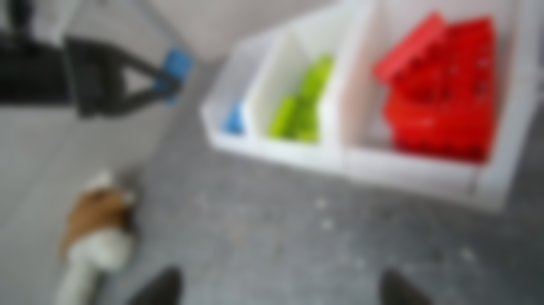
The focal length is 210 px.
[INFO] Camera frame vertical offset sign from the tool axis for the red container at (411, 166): up
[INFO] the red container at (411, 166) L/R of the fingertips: right
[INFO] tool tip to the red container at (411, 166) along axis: 3.0 inches
